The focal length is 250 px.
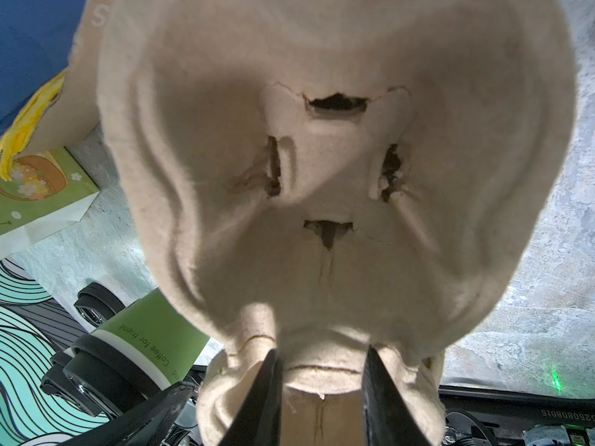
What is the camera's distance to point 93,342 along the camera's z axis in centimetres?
19.9

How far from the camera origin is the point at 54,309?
0.683m

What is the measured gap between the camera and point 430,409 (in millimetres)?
87

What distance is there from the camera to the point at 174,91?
0.058 metres

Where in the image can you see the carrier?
[340, 174]

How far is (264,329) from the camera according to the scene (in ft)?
0.293

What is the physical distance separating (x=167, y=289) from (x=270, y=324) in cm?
3.4

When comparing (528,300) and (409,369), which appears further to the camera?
(528,300)

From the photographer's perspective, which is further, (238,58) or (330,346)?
(330,346)

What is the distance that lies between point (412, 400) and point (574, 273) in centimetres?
12.6

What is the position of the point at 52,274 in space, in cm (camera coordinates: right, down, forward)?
(-48.1, 9.6, 55.1)

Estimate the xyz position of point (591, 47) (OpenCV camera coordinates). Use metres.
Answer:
(0.115, -0.065, 0.086)

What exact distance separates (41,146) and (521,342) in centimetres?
38.7

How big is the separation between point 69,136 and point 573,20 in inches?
13.40

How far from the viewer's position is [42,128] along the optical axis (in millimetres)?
188

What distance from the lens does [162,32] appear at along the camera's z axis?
2.02 inches

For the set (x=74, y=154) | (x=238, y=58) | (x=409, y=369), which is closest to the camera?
(x=238, y=58)

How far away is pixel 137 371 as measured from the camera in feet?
0.641
